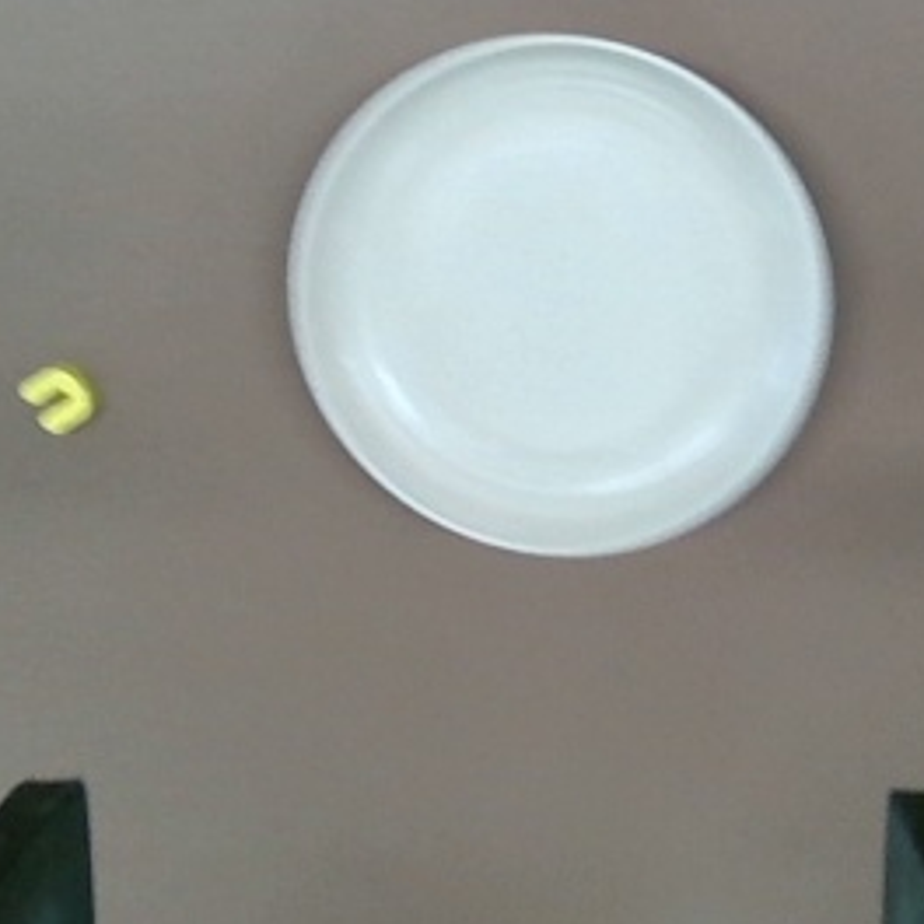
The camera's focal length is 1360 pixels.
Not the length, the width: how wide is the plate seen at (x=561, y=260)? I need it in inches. Approximately 8.0 inches
